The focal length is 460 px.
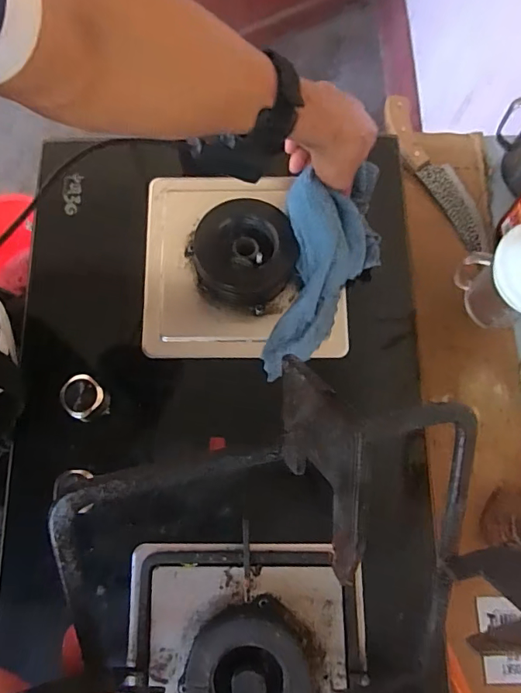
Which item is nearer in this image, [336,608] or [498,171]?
[336,608]

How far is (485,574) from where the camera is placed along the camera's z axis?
24.3cm

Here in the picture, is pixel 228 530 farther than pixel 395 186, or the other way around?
pixel 395 186

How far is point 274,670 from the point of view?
36.6 cm

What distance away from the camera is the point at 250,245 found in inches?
19.11

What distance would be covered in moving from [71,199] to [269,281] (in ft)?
0.840

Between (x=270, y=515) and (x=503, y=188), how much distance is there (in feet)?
1.747

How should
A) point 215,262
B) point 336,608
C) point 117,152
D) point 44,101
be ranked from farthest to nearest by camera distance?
point 117,152 → point 215,262 → point 336,608 → point 44,101

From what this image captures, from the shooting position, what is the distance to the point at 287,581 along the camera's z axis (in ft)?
1.332

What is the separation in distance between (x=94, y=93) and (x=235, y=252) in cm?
22.7

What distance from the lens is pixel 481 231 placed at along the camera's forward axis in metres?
0.634

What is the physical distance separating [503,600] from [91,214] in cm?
85.5

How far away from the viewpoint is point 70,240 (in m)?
0.847

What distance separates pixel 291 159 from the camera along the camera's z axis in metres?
0.525

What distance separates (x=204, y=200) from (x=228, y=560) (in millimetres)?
385

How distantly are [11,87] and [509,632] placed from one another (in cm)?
35.7

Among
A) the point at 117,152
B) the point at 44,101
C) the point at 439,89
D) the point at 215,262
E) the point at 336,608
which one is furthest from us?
the point at 439,89

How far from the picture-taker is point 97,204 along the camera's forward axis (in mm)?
853

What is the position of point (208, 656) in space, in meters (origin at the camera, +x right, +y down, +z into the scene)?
(-0.046, 0.264, 0.354)

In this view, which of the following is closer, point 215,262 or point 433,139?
point 215,262

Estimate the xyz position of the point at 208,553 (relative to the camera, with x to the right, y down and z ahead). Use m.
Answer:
(-0.052, 0.200, 0.410)

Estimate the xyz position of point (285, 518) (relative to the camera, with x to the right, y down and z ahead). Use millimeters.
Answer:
(20, 173, 435)

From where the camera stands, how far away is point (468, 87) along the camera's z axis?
1.402 m
